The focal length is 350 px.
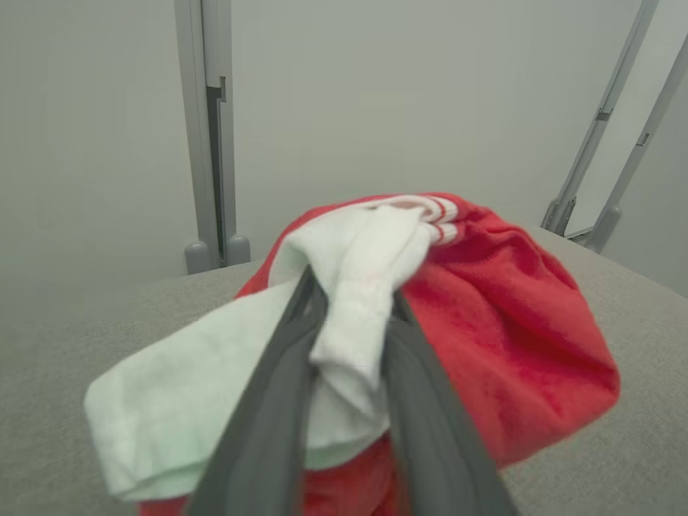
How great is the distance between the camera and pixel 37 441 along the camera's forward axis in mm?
181

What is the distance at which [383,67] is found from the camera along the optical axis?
1.929ft

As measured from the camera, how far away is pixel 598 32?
0.775 meters

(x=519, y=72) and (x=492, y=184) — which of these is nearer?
(x=519, y=72)

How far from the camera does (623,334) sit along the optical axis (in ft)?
1.029

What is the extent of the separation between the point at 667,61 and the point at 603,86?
14.4 centimetres

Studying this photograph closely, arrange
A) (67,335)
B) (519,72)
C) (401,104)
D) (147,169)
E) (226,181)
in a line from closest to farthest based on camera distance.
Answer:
(67,335)
(147,169)
(226,181)
(401,104)
(519,72)

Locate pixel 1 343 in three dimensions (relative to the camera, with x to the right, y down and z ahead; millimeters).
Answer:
(-232, 58, 237)

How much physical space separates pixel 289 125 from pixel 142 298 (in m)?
0.376

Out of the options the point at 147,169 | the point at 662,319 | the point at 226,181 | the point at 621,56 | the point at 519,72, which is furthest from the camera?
the point at 621,56

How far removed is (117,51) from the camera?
1.363 feet

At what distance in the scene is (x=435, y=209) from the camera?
0.108 meters

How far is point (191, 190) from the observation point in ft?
1.793

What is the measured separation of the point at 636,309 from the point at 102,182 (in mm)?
669

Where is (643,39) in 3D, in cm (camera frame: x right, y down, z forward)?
(71.6, -52.4, 76.7)

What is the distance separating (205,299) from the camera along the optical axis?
0.296m

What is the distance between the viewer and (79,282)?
53.4 cm

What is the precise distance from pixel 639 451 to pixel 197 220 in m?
0.591

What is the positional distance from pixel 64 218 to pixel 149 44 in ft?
0.848

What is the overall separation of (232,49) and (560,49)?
2.357 ft

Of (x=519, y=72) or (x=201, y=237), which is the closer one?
(x=201, y=237)

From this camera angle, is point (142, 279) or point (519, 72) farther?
point (519, 72)

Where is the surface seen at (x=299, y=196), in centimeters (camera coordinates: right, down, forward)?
(-8.2, -11.1, 64.5)
